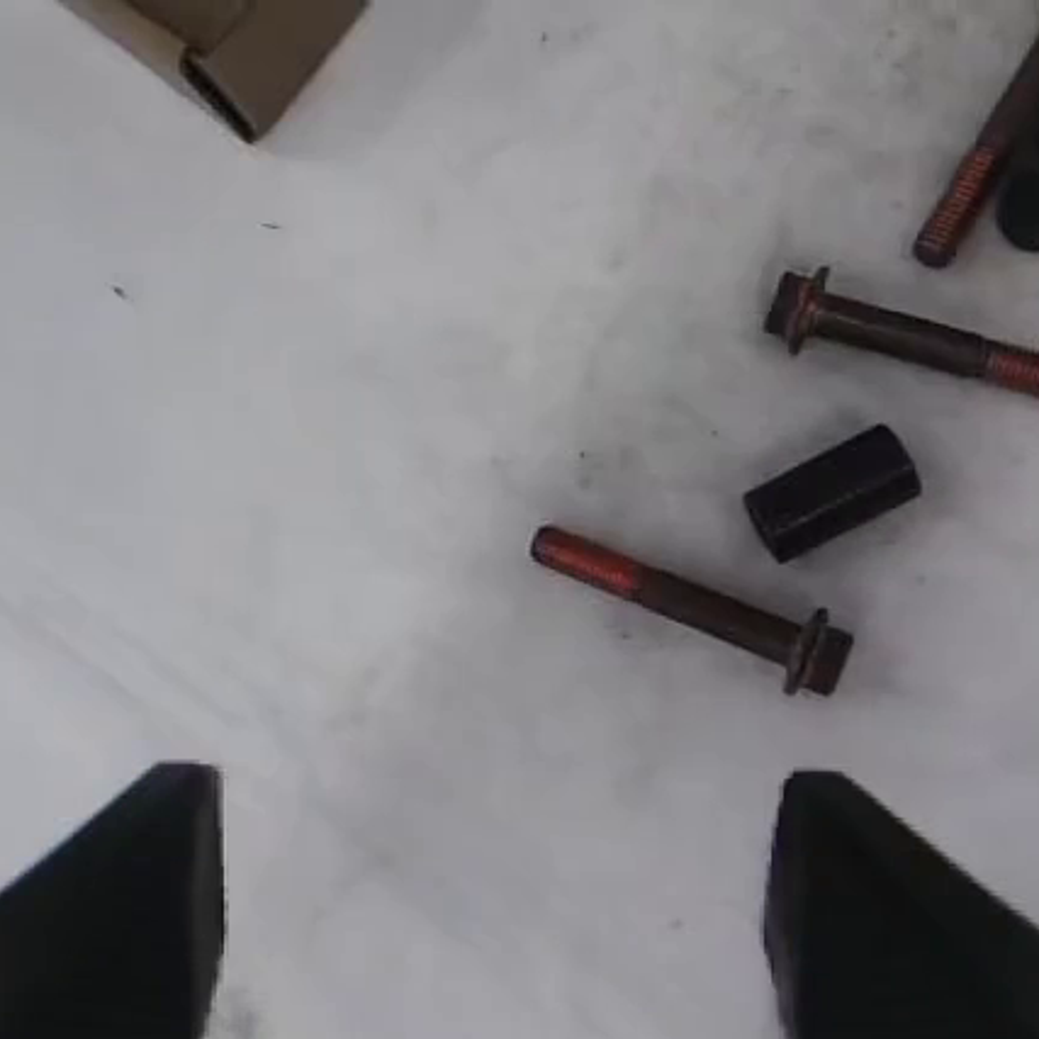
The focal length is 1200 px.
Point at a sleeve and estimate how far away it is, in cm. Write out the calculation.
Position in the image: (835, 492)
Edges: (758, 532), (909, 454)
Apparent size = √((909 - 758)² + (532 - 454)²) = 170 px
Physical size ≈ 3.5 cm
Depth = focal length × physical size / apparent size = 1200 × 3.5 / 170 = 24.7 cm
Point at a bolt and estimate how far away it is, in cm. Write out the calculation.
Position in the image: (689, 607)
Edges: (583, 536), (840, 669)
Apparent size = √((840 - 583)² + (669 - 536)²) = 289 px
Physical size ≈ 6.4 cm
Depth = focal length × physical size / apparent size = 1200 × 6.4 / 289 = 26.6 cm
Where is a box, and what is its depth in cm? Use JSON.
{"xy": [227, 49], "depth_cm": 28.4}
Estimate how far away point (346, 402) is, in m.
0.300
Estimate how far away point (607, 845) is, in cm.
26.9
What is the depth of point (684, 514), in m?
0.277
